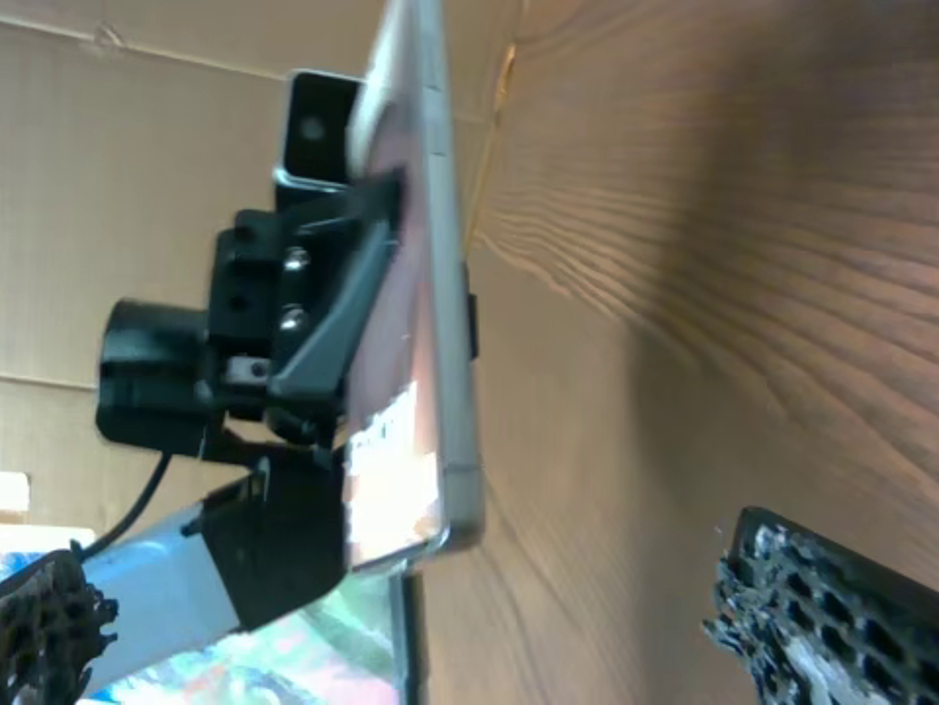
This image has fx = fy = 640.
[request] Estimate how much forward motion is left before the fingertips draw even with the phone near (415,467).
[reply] The phone near (415,467): 0.035 m.
